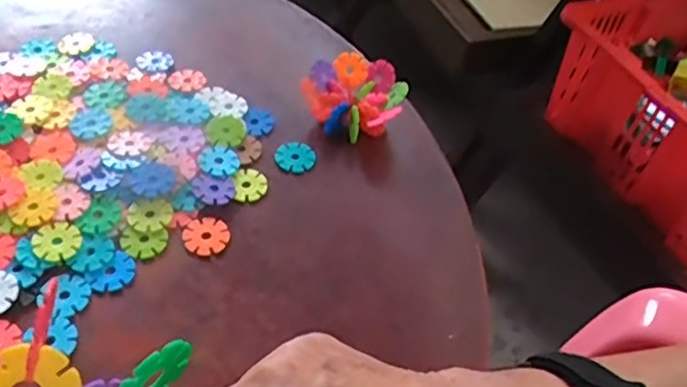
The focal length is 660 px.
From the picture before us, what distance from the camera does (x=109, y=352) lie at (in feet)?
1.336

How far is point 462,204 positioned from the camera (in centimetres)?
49.4

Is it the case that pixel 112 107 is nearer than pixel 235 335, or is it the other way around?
pixel 235 335

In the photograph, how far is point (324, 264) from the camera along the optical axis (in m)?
0.458

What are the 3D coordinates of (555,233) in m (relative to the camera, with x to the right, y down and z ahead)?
(0.297, 0.057, 0.935)

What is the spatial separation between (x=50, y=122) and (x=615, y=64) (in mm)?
575

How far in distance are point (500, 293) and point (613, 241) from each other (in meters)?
0.264

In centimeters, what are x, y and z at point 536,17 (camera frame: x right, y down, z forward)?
(29.3, -26.8, 101.2)

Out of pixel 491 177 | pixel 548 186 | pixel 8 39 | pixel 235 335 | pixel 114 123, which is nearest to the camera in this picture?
pixel 235 335

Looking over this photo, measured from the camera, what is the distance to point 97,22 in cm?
59.8

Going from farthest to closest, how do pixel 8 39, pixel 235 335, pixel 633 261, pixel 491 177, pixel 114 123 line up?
pixel 491 177, pixel 633 261, pixel 8 39, pixel 114 123, pixel 235 335

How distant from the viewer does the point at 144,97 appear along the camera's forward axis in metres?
0.534

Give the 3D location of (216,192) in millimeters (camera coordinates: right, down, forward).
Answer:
(-92, -1, 481)

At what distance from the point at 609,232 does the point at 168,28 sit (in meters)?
0.563

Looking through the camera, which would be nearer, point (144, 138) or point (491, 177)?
point (144, 138)

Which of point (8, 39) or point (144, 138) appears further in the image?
point (8, 39)

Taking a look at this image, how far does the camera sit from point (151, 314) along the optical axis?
42.5 cm

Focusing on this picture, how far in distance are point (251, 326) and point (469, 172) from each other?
0.693 meters

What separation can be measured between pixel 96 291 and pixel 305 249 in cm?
14.0

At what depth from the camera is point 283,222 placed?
0.478 metres

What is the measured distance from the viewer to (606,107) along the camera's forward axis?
2.514 feet

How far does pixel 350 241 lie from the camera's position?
469 millimetres

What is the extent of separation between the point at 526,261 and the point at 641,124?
40.2 centimetres
